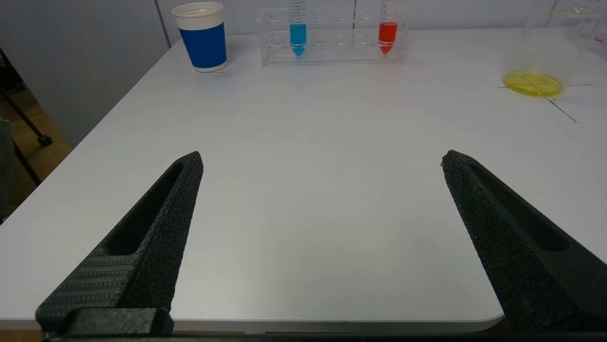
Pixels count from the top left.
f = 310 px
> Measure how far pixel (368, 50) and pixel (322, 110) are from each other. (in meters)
0.195 metres
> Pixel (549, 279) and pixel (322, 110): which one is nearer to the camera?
Pixel (549, 279)
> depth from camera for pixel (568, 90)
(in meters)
0.428 metres
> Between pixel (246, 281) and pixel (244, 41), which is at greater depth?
Pixel (244, 41)
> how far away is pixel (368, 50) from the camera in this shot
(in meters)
0.529 metres
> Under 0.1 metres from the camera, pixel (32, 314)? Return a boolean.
False
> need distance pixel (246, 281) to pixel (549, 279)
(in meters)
0.201 metres
